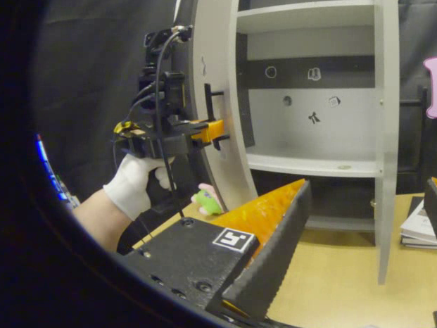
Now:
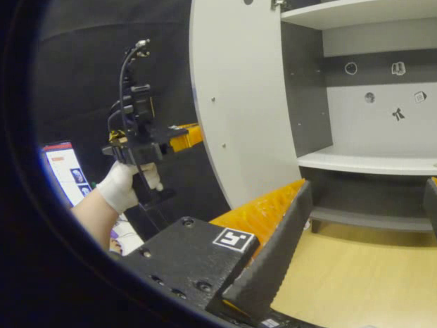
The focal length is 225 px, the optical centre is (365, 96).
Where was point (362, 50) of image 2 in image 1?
[282, 55]
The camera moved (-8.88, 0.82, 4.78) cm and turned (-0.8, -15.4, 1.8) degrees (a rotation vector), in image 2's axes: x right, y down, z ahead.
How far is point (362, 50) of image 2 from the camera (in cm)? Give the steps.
Same point in image 1: (282, 55)
Lens distortion: too large to triangulate
Depth ≈ 82.0 cm
